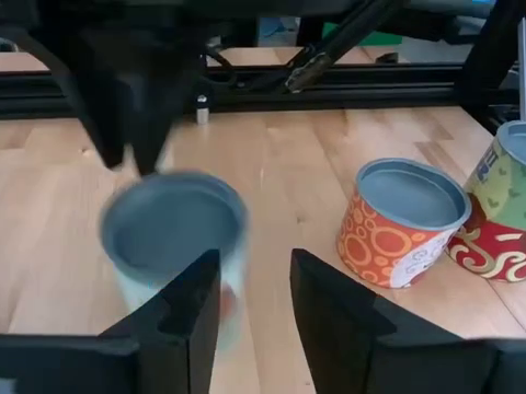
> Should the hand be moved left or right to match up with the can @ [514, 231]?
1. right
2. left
1. right
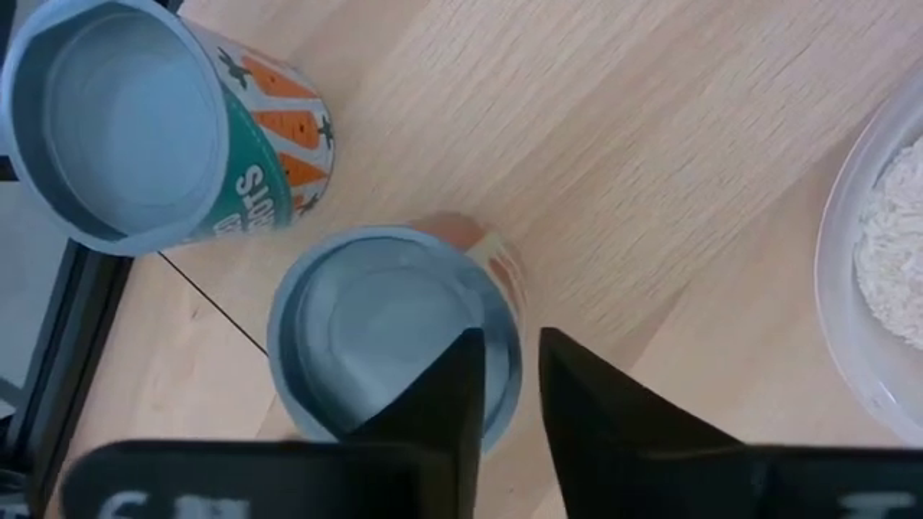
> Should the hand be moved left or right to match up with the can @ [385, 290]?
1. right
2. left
2. left
